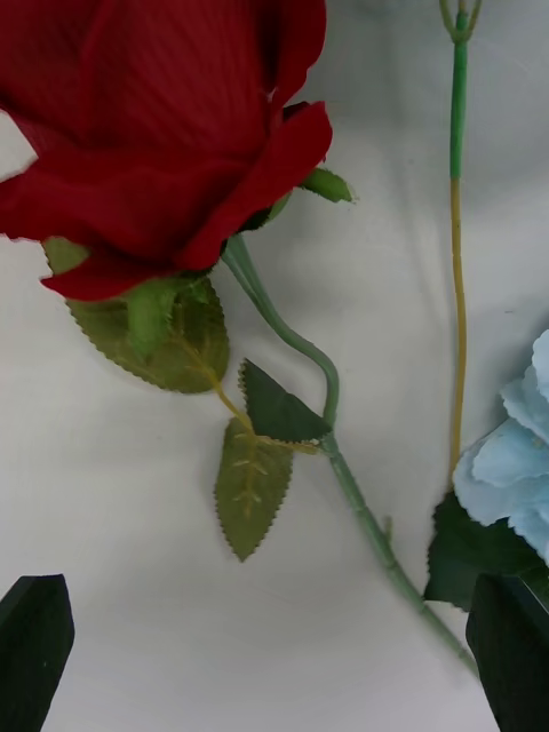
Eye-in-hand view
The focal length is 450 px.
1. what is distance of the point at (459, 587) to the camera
Approximately 196 mm
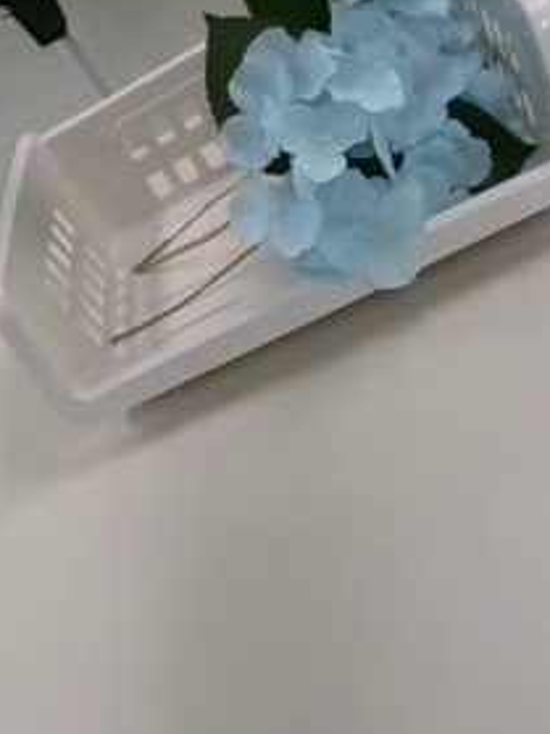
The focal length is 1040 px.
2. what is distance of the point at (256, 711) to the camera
Approximately 466 mm
